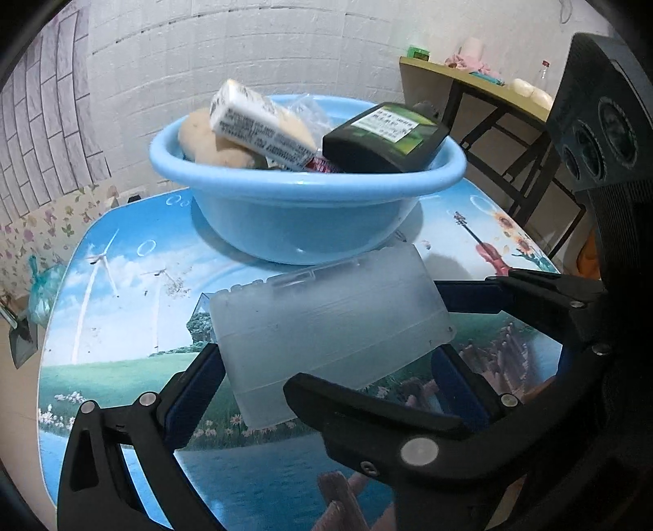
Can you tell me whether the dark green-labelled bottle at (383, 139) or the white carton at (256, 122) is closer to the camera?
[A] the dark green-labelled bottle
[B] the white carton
B

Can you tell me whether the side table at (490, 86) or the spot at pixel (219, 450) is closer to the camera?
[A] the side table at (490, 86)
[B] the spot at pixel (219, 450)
B

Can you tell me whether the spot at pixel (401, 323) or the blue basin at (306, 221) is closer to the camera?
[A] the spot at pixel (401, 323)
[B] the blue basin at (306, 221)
A

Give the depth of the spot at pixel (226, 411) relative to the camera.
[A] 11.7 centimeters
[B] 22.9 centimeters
A

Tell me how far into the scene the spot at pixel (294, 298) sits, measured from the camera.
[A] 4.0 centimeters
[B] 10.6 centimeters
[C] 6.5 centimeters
B

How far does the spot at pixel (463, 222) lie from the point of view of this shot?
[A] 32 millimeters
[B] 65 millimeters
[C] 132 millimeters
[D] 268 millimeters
D

